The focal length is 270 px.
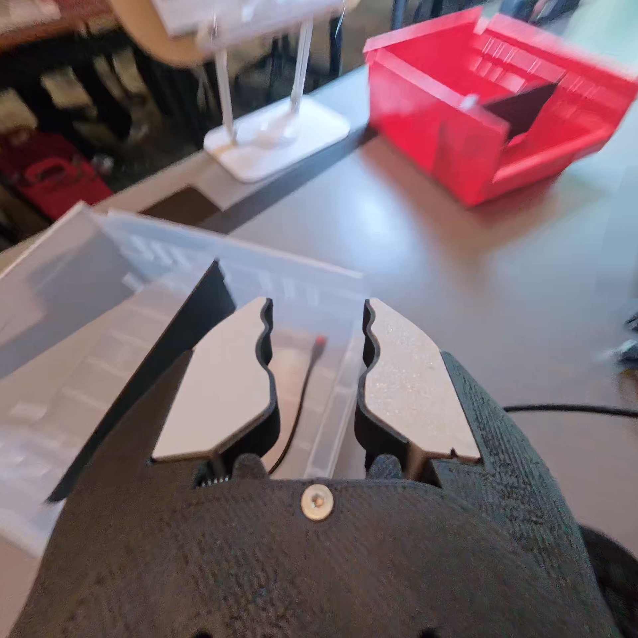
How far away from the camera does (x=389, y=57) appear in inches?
14.80

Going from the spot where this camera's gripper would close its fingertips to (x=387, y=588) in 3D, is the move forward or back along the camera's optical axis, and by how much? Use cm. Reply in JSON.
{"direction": "back", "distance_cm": 10.4}

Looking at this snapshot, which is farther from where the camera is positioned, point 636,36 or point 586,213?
point 636,36

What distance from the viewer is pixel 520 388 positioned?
25.5cm

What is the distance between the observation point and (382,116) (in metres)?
0.437

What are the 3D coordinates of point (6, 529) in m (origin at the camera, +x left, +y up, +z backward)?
(0.157, -0.106, -0.135)

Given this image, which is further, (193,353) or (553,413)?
(553,413)

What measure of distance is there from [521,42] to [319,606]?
0.648m

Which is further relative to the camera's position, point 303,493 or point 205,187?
point 205,187

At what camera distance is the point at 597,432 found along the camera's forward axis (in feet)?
0.769

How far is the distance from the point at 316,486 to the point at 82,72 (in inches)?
86.38

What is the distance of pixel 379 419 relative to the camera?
69 mm

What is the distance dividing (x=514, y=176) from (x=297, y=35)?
340.5cm

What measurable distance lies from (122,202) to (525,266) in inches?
22.33

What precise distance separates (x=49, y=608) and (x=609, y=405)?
369 millimetres

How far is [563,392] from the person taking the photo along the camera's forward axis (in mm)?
251

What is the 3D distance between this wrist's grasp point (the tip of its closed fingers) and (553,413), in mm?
254

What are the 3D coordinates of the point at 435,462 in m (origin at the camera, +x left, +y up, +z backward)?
(-0.026, -0.033, -0.061)

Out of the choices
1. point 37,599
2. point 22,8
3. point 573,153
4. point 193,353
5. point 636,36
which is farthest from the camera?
point 22,8

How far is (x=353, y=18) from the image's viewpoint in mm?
2713

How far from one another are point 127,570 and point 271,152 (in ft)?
1.703

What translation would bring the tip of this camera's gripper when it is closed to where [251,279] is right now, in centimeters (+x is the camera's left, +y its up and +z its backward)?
(6.4, 2.8, -10.8)

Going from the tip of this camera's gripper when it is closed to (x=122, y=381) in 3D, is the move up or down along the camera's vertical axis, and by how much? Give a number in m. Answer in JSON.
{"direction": "down", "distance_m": 0.073}

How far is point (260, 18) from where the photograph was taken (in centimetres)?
30.8

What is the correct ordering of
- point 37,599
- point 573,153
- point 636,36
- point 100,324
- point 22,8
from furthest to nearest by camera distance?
point 22,8, point 636,36, point 573,153, point 100,324, point 37,599

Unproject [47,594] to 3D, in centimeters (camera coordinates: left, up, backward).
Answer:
(4.3, -4.3, -4.2)

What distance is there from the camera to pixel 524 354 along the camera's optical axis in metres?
0.270
